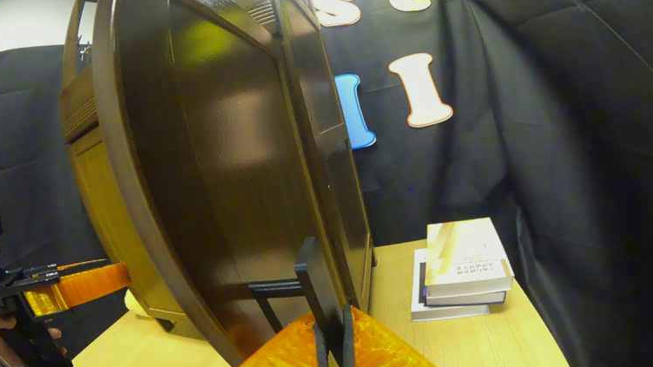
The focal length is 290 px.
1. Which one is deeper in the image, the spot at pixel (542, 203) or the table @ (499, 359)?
The more distant is the spot at pixel (542, 203).
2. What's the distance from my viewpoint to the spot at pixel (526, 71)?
Around 66.4 centimetres.
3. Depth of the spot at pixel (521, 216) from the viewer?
82.4 centimetres, roughly.
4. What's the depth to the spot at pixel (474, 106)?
90.8 centimetres from the camera.
